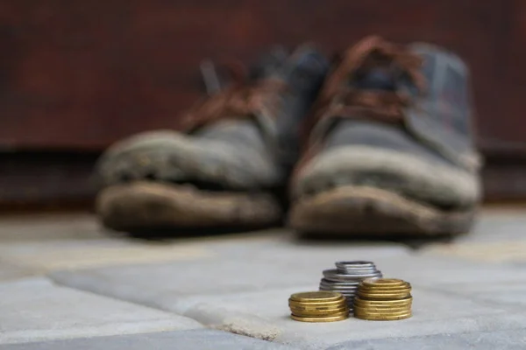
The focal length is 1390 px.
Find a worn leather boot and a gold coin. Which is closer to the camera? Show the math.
Worn leather boot: at (216, 151), depth ≈ 84.0 cm
Gold coin: at (320, 318), depth ≈ 53.3 cm
Depths: 53.3 < 84.0
Closer: gold coin
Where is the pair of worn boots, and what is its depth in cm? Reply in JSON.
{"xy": [309, 149], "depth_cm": 86.3}
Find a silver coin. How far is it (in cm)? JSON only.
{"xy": [347, 277], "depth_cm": 55.5}
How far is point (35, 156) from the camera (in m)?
1.133
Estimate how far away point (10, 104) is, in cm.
111.4
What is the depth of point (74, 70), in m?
1.150
